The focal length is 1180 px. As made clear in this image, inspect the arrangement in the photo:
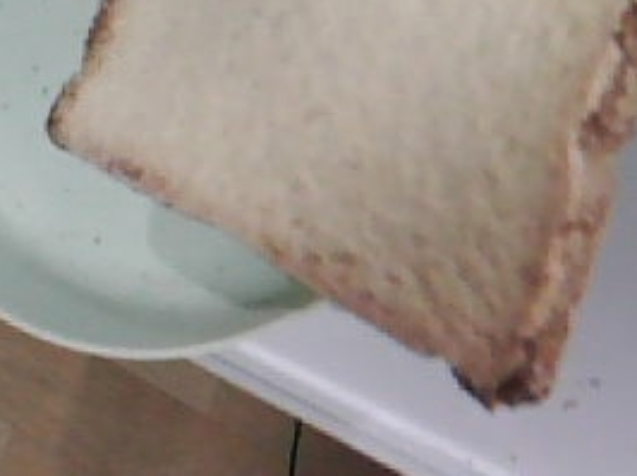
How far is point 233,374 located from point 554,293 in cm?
9.6

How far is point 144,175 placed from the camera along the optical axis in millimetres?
218

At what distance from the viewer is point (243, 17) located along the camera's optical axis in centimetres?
20.6

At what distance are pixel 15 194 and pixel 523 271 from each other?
0.147 meters

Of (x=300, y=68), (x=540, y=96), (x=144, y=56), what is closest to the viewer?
(x=540, y=96)

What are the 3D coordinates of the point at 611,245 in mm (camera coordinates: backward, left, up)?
(-207, -53, -1)

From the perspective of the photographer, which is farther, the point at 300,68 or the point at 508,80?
the point at 300,68

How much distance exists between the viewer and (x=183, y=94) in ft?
0.699

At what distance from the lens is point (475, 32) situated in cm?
17.9

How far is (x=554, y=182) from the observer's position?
6.67 inches

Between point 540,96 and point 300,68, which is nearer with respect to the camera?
point 540,96

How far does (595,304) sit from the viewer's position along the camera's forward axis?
0.684 ft

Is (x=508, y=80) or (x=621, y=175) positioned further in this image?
(x=621, y=175)

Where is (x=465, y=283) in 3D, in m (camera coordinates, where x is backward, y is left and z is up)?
(-0.175, -0.022, -0.007)

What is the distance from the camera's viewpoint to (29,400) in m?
1.407

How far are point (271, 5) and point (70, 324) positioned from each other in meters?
0.089

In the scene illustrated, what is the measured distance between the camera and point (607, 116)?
16.7 cm

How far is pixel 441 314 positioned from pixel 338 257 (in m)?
0.022

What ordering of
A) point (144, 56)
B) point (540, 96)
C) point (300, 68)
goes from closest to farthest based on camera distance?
point (540, 96)
point (300, 68)
point (144, 56)

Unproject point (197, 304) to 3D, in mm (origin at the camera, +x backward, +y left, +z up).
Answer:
(-249, 25, -14)

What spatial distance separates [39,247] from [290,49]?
0.327 feet

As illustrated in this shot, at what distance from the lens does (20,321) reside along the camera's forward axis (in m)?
0.257
